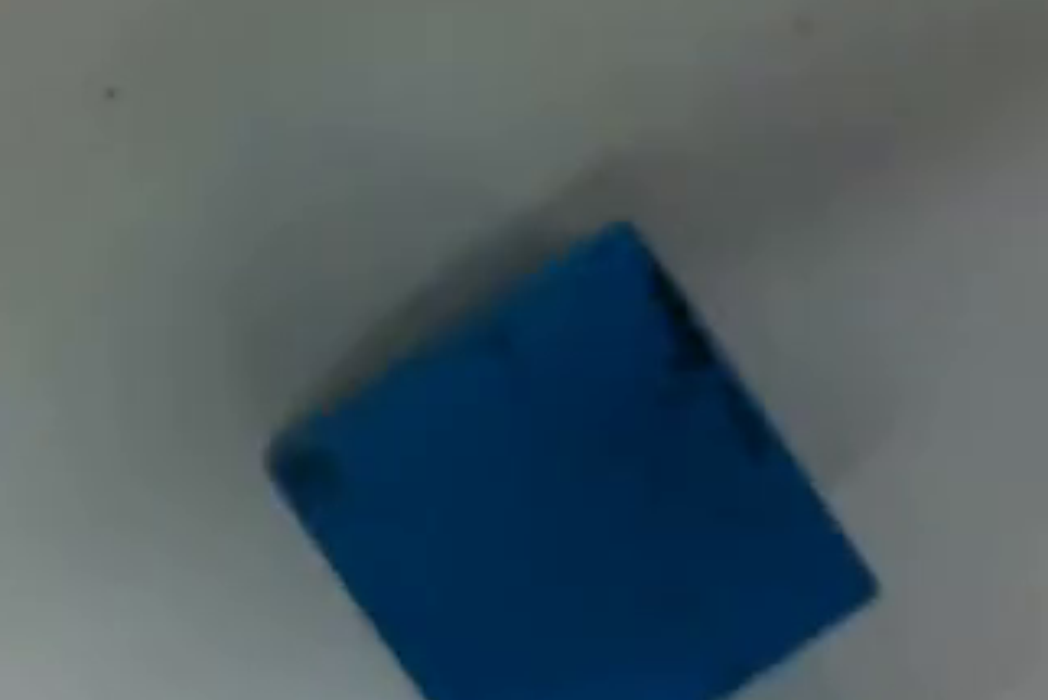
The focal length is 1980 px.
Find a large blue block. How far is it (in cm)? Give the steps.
Position in the image: (574, 522)
Opposite edges: (383, 639), (746, 391)
Span in pixels = sqrt((746 - 383)^2 + (639 - 391)^2) = 440 px
True span ≈ 4.9 cm
Distance = focal length * true span / span in pixels = 1980 * 4.9 / 440 = 22.1 cm
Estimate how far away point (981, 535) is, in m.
0.266
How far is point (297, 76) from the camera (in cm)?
26.1
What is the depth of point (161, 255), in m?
0.262
